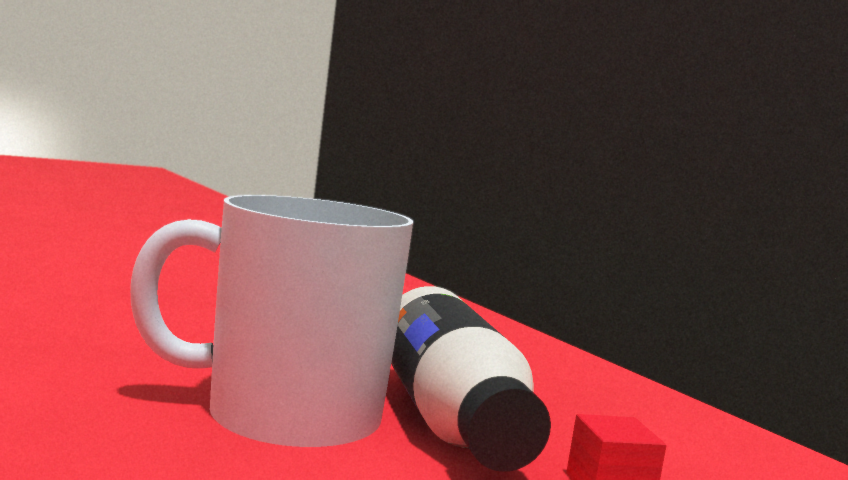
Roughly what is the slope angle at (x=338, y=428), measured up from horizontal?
88°
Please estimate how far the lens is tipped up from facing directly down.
82°
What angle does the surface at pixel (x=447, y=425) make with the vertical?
27°
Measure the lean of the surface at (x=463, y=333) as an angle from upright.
72°
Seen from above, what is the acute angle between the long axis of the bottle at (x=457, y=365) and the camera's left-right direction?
76°
